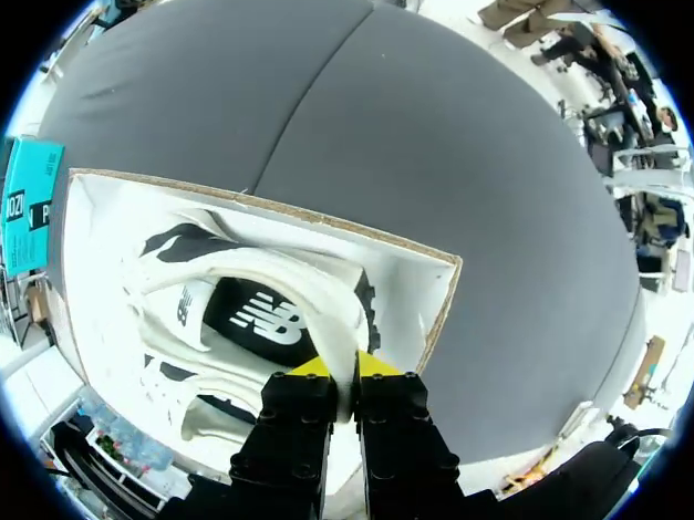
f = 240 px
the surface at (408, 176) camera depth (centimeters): 21.7
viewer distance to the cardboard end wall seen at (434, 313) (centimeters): 13.5
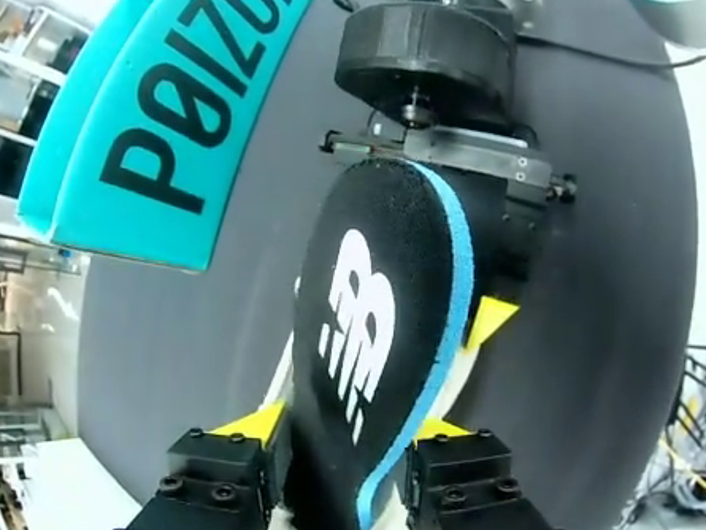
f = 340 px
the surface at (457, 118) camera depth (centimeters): 13.8
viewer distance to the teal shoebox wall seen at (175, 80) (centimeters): 21.1
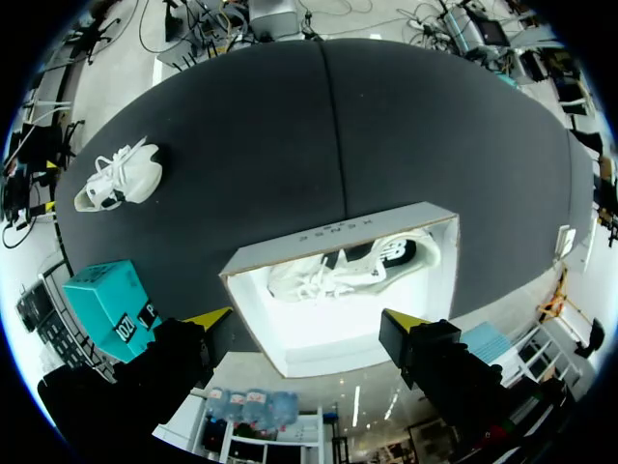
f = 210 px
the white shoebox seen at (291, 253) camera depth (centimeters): 29.5
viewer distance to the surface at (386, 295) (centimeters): 40.4
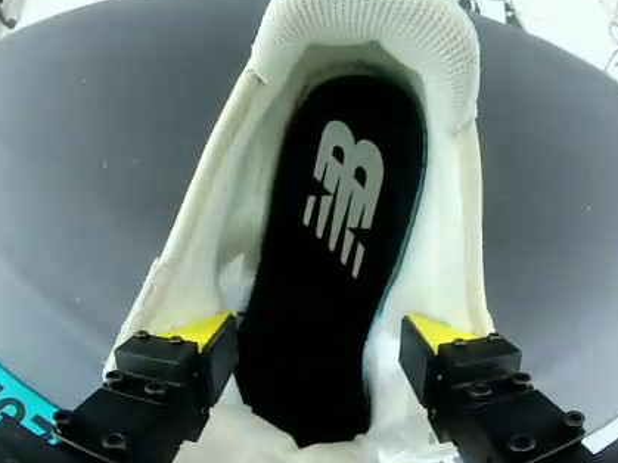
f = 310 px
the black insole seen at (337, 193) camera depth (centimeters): 12.6
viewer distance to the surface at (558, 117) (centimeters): 14.5
